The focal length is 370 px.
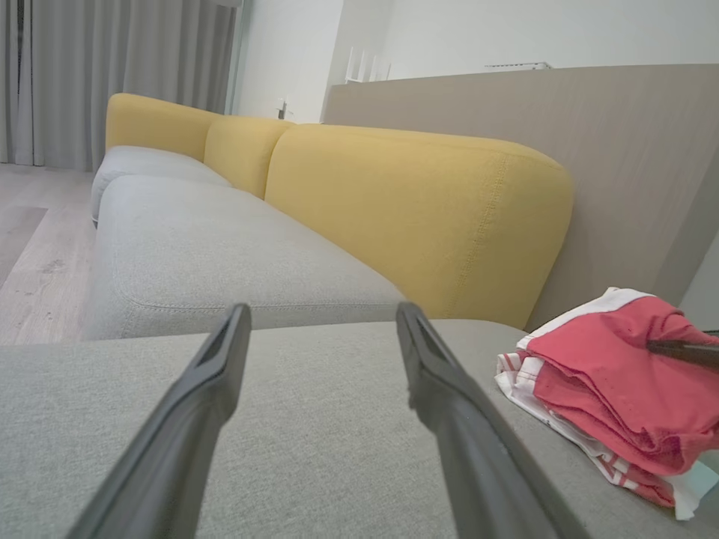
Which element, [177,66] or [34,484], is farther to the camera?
[177,66]

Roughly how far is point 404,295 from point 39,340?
875 millimetres

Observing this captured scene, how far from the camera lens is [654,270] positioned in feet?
2.50

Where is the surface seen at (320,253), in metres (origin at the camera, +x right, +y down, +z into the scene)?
(-0.085, -0.035, 0.797)

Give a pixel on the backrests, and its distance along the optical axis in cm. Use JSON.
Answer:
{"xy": [419, 209], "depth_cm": 83.2}

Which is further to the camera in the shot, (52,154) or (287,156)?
(52,154)

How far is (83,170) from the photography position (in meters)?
2.80

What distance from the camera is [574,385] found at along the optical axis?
0.34 metres

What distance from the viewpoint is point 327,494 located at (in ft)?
0.68

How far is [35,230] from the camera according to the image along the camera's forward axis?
4.605 ft

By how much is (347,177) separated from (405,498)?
945mm

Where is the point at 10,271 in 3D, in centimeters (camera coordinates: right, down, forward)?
(-112.4, 0.2, 104.2)

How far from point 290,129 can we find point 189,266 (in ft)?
3.58

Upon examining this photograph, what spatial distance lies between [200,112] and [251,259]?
2283 millimetres

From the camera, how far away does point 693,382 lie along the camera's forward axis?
0.32 metres

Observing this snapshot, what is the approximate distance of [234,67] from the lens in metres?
3.09

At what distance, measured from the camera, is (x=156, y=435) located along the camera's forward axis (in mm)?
60

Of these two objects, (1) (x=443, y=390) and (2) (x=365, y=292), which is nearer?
(1) (x=443, y=390)
